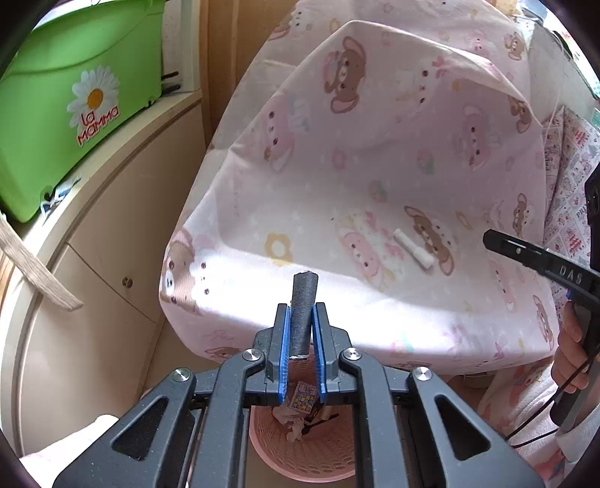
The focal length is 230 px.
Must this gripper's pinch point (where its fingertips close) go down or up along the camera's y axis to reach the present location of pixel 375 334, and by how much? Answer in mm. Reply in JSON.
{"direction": "down", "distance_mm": 32}

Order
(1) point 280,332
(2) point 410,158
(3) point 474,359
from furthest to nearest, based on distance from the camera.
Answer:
(2) point 410,158
(3) point 474,359
(1) point 280,332

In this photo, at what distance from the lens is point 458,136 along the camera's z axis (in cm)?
21.1

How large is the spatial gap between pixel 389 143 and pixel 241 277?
0.23 meters

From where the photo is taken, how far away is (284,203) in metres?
0.23

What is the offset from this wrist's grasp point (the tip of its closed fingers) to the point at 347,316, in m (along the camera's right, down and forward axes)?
(0.039, 0.017, 0.045)

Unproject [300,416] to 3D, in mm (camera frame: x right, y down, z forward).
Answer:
(4, 395, 447)

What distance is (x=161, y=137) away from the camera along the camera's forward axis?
0.35 m

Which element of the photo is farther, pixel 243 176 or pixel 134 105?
pixel 134 105

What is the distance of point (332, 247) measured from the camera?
0.21m

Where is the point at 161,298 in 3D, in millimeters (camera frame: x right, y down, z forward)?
(-115, 40, 167)

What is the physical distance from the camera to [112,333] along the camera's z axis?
30.5cm

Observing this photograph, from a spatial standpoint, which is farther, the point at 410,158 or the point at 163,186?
the point at 163,186

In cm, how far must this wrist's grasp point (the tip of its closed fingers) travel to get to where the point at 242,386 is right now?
7.0

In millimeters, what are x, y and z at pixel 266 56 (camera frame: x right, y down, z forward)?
(-43, -264, 230)

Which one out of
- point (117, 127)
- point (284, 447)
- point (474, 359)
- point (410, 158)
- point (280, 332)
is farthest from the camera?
point (284, 447)

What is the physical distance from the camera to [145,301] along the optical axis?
416 mm

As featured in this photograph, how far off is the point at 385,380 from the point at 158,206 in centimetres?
48.6

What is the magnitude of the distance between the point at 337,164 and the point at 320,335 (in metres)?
0.21

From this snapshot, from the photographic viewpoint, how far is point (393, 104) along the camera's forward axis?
19.8 cm

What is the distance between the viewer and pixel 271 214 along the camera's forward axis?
0.22 meters

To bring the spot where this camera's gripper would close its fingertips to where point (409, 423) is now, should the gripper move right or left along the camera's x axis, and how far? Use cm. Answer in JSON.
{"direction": "right", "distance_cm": 3.8}

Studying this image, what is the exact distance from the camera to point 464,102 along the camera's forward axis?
0.591ft

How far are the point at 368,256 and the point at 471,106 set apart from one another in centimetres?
23.5

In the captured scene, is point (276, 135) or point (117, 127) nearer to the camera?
point (276, 135)

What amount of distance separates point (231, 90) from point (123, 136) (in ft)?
1.36

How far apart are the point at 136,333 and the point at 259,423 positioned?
0.32m
